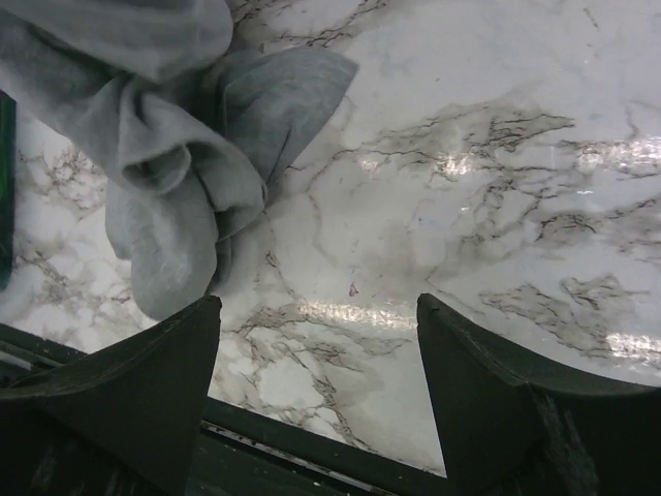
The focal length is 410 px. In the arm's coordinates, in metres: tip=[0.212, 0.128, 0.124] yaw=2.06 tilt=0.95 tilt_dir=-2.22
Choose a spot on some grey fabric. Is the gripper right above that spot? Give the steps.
Grey fabric: pixel (189, 124)
Where the gripper would land: (418, 275)
Error right in the image ≈ -0.093 m
Error up in the image ≈ 0.085 m
Image right, in the arm's axes = (cos(yaw), sin(yaw)) = (cos(2.06), sin(2.06)) = (-0.470, 0.883)
Image up, in the arm's axes = (-sin(yaw), cos(yaw)) = (-0.883, -0.470)
Move = error right × image right + error up × image up = -0.093 × (-0.470, 0.883) + 0.085 × (-0.883, -0.470) = (-0.031, -0.122) m
Goal = tip + move = (0.212, 0.128) + (-0.031, -0.122) = (0.181, 0.006) m
Length of the move = √((-0.031)² + (-0.122)²) = 0.126 m
Lined up (within 0.02 m)? 0.126 ≥ 0.02, so no
